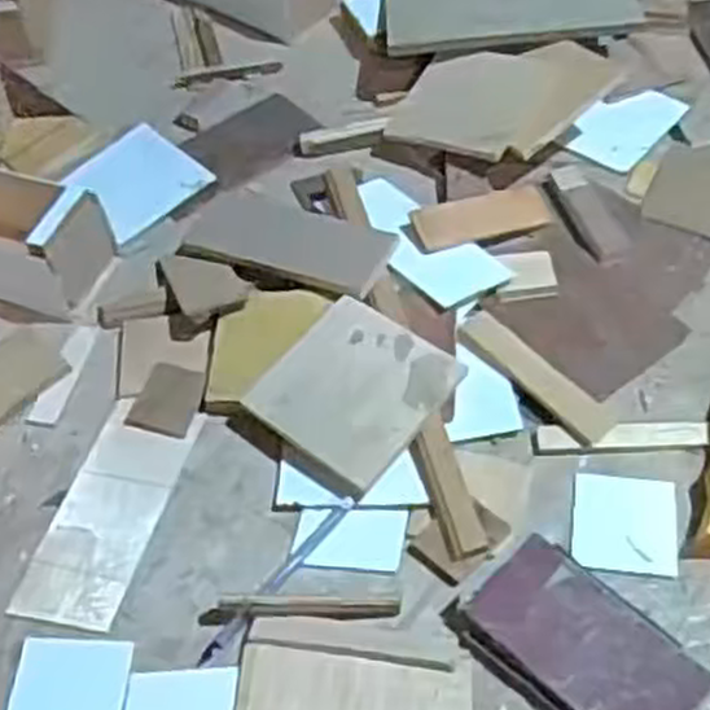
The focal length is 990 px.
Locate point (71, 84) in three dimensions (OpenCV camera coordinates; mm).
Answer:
(-262, -250, 936)

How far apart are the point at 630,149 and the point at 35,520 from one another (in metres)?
0.57

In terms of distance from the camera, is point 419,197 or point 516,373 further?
point 419,197

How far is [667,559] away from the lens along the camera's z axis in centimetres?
62.3

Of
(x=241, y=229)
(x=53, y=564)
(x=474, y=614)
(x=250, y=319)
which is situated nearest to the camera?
(x=474, y=614)

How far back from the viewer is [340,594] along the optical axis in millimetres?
629

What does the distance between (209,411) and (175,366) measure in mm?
47

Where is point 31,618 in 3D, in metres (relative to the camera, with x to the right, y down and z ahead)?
(-0.203, 0.166, 0.637)

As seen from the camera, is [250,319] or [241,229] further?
[241,229]

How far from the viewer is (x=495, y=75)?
85.9cm

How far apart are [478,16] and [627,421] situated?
17.20 inches

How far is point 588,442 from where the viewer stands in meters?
0.68

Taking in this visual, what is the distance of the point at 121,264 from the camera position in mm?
802

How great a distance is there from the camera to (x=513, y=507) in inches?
25.97

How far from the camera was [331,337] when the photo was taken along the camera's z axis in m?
0.71

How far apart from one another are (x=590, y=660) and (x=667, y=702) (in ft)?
0.16

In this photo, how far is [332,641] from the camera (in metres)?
0.61

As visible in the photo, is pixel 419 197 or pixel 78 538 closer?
pixel 78 538

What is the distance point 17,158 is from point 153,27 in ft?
0.75

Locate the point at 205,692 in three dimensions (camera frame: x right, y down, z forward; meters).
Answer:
(-0.089, 0.201, 0.598)

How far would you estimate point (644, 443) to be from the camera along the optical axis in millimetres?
680

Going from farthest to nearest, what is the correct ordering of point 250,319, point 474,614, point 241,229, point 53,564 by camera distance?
point 241,229 → point 250,319 → point 53,564 → point 474,614

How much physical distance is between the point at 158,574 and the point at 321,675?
5.11 inches
